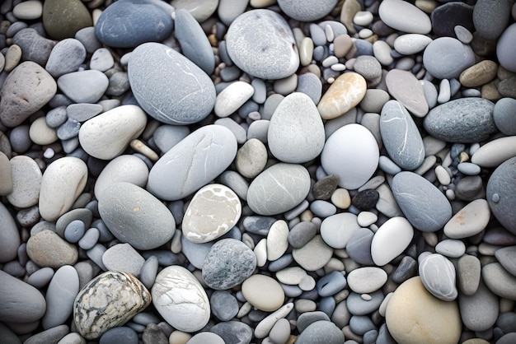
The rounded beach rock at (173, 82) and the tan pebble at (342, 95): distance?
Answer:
11.9 centimetres.
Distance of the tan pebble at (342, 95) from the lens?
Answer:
51.8 centimetres.
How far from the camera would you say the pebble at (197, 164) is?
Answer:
50.9 centimetres.
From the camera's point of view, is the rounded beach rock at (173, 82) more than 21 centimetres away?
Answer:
Yep.
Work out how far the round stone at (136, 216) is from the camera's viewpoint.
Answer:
49.8 centimetres.
